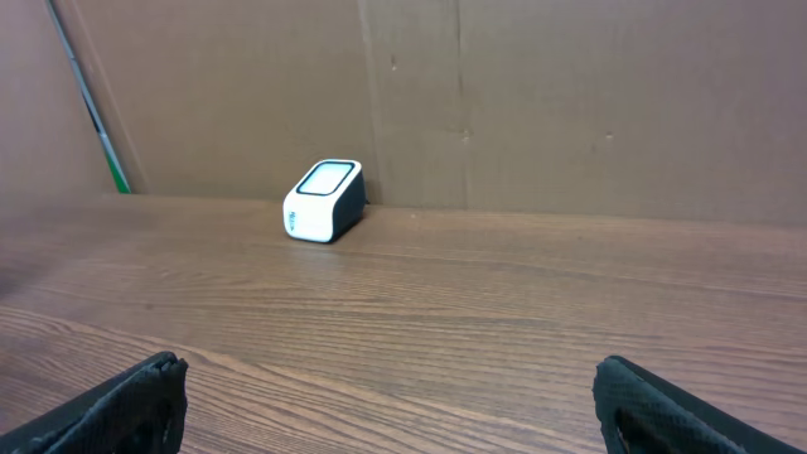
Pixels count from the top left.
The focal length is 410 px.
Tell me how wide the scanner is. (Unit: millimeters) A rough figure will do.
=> ~129 millimeters
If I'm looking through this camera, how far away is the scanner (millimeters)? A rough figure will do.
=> ~577 millimeters
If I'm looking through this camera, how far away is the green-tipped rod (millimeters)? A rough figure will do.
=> ~945 millimeters
